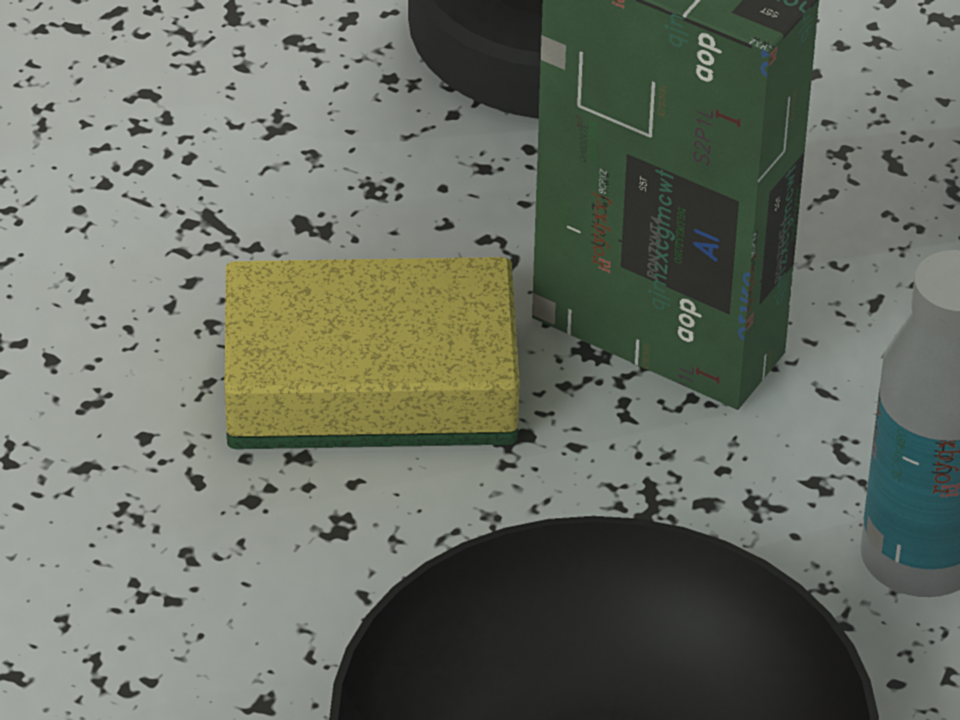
| depth to the sponge seen at [370, 353] (metres) | 1.51 |
| the spot at [362, 621] camera range (metres) | 1.40 |
| the spot at [633, 714] observed depth (metres) | 1.43 |
| 3D distance between the sponge seen at [370, 353] and the spot at [817, 91] (metres) | 0.26 |
| viewer distance to the spot at [662, 679] (metres) | 1.44 |
| depth of the spot at [834, 679] (metres) | 1.40 |
| real distance the spot at [662, 679] to the spot at [191, 662] (metres) | 0.17 |
| closer one (the spot at [714, 112], the spot at [817, 91]) | spot at [714, 112] |
